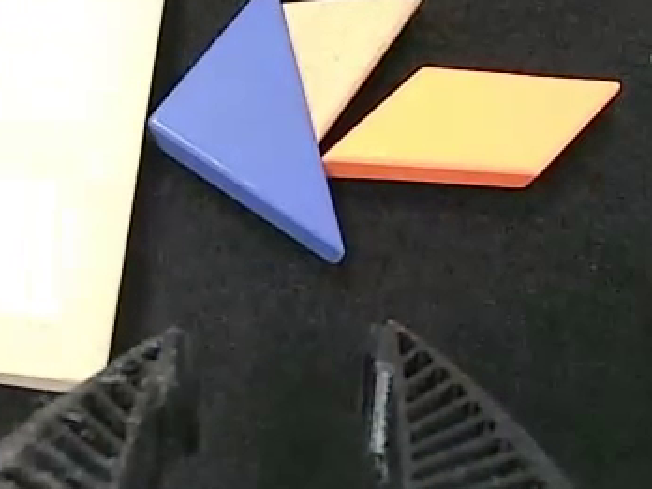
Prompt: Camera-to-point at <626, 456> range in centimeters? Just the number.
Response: 17.3

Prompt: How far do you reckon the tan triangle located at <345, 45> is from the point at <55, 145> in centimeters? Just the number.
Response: 6.6

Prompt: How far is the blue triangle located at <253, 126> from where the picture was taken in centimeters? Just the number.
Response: 17.5

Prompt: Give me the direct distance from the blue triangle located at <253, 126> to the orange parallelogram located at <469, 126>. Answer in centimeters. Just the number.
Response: 4.7

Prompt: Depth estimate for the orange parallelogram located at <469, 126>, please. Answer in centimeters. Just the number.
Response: 18.5

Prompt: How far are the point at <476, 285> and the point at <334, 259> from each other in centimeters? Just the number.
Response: 3.1

